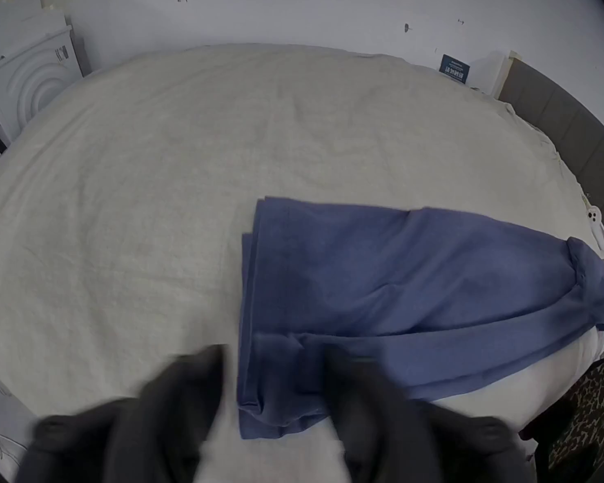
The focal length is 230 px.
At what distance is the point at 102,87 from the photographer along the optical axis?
403 mm

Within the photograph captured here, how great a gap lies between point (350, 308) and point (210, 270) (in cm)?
10.5

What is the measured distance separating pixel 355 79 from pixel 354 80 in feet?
0.039

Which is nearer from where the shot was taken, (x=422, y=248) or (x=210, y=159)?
(x=422, y=248)

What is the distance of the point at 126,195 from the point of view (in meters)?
0.185

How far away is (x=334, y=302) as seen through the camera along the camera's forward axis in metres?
0.163

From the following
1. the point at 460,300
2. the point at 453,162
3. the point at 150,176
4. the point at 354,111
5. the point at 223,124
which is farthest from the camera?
the point at 354,111

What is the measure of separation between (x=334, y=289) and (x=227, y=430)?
121 millimetres

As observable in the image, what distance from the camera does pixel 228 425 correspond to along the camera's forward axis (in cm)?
10.5

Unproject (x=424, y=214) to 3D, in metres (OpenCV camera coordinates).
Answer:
(0.109, -0.024, 0.188)

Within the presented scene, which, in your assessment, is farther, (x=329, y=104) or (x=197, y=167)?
(x=329, y=104)

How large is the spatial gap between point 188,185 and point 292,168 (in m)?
0.103

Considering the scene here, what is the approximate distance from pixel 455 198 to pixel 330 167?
15.9 centimetres

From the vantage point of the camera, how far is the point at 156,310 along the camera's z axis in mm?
134

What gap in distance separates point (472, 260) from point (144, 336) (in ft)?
0.868

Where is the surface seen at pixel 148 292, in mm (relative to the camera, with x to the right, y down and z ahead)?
(-110, 37, 139)

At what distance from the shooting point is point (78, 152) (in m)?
0.222

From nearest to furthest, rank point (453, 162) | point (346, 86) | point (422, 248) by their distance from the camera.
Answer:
point (422, 248), point (453, 162), point (346, 86)

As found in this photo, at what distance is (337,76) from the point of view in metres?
0.421

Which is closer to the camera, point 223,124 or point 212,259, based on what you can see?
point 212,259

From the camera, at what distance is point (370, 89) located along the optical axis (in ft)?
1.282

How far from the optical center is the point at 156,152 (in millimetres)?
224

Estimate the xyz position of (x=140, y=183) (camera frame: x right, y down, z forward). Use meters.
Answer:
(-0.166, -0.062, 0.196)
